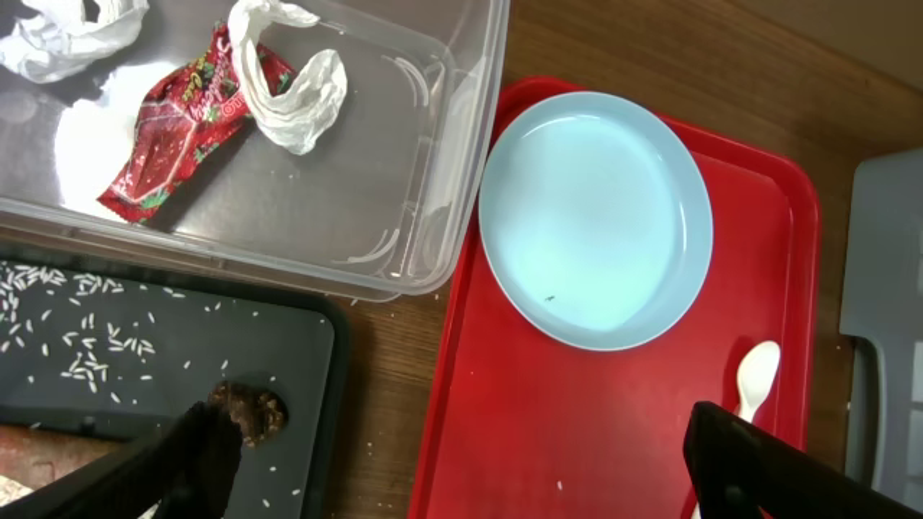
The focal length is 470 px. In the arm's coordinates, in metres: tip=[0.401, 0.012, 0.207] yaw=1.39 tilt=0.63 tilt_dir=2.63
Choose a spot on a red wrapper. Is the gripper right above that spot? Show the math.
Red wrapper: pixel (193, 113)
Where the gripper would land: (381, 357)
Offset right in the picture ≈ -0.116 m
Offset up in the picture ≈ 0.141 m
Picture right, in the arm's axes = (cos(yaw), sin(yaw)) = (cos(1.39), sin(1.39)) = (0.180, 0.984)
Picture up, in the arm's axes = (-sin(yaw), cos(yaw)) = (-0.984, 0.180)
Move = offset right × picture right + offset up × picture up = -0.116 × (0.180, 0.984) + 0.141 × (-0.984, 0.180) = (-0.160, -0.089) m
Target = tip + move = (0.401, 0.012) + (-0.160, -0.089) = (0.241, -0.077) m
Distance to move = √((-0.160)² + (-0.089)²) = 0.183 m
Lined up (within 0.02 m)? 0.183 ≥ 0.02, so no
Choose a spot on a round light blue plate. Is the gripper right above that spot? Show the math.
Round light blue plate: pixel (594, 206)
Where the gripper would land: (381, 357)
Offset right in the picture ≈ 0.153 m
Offset up in the picture ≈ 0.110 m
Picture right, in the arm's axes = (cos(yaw), sin(yaw)) = (cos(1.39), sin(1.39)) = (0.180, 0.984)
Picture up, in the arm's axes = (-sin(yaw), cos(yaw)) = (-0.984, 0.180)
Move = offset right × picture right + offset up × picture up = 0.153 × (0.180, 0.984) + 0.110 × (-0.984, 0.180) = (-0.081, 0.170) m
Target = tip + move = (0.401, 0.012) + (-0.081, 0.170) = (0.320, 0.182) m
Distance to move = √((-0.081)² + 0.170²) = 0.188 m
Lined up (within 0.02 m)? 0.188 ≥ 0.02, so no
